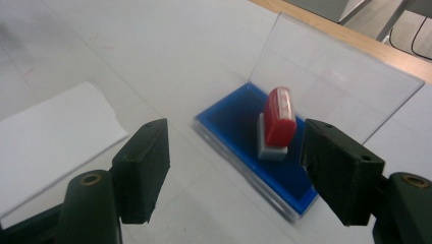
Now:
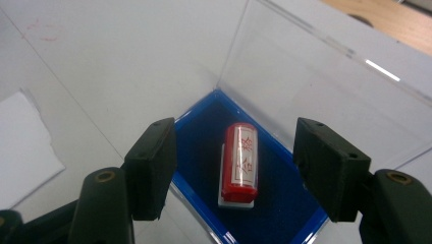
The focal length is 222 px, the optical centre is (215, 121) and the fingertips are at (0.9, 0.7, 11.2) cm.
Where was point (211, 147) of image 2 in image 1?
[247, 121]
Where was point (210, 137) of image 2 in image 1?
[245, 114]
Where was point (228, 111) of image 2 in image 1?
[258, 98]
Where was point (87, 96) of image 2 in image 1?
[142, 86]
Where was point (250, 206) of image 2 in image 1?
[285, 152]
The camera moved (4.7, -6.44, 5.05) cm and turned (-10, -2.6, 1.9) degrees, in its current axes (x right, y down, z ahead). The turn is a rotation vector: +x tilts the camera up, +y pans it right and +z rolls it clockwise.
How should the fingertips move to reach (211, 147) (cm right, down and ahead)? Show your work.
In image 1: (247, 121)
Lens distortion: small
With the camera's turn undone = (247, 121) rotated by (10, 2.6, -1.9) degrees = (257, 80)
Disparity in y = 80 - 147 = -67 px
Pixels from centre = 80 - 121 = -41 px
Depth = (focal length × move down - pixels from centre × move ahead) / disparity = (222 × (-6.44) - (-41) × 5.05) / (-67) = (-1429.68 - (-207.05)) / (-67) = -1222.63 / (-67) = 18.2 cm
Right of the camera = (x - centre x) × depth / focal length = (211 - 215) × 18.2 / 222 = -0.3 cm
Down from the camera = (y - centre y) × depth / focal length = (147 - 121) × 18.2 / 222 = 2.1 cm
From the fingertips = (right, down, depth) - fingertips = (-0.3, 2.1, 18.2) - (0.9, 0.7, 11.2) = (-1.2, 1.4, 7.0) cm
Between the fingers? no
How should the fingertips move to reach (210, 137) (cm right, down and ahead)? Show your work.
In image 1: (245, 114)
Lens distortion: small
With the camera's turn undone = (245, 114) rotated by (10, 2.6, -1.9) degrees = (255, 73)
Disparity in y = 73 - 137 = -64 px
Pixels from centre = 73 - 121 = -48 px
Depth = (focal length × move down - pixels from centre × move ahead) / disparity = (222 × (-6.44) - (-48) × 5.05) / (-64) = (-1429.68 - (-242.4)) / (-64) = -1187.28 / (-64) = 18.6 cm
Right of the camera = (x - centre x) × depth / focal length = (210 - 215) × 18.6 / 222 = -0.4 cm
Down from the camera = (y - centre y) × depth / focal length = (137 - 121) × 18.6 / 222 = 1.3 cm
From the fingertips = (right, down, depth) - fingertips = (-0.4, 1.3, 18.6) - (0.9, 0.7, 11.2) = (-1.3, 0.6, 7.4) cm
Between the fingers? no
